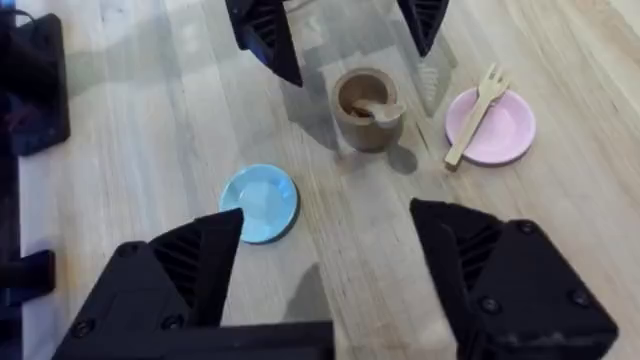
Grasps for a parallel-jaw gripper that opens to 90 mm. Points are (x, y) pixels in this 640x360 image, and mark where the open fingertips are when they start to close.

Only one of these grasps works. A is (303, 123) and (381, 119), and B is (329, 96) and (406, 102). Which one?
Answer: B

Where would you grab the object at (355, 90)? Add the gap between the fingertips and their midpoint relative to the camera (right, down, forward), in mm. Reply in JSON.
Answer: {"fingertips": [[323, 114], [408, 100]], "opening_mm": 78, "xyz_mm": [38, -62, 339]}

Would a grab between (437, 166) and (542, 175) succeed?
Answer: No

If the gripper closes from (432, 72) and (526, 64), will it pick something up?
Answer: No

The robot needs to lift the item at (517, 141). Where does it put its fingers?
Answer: [[438, 118], [539, 121]]

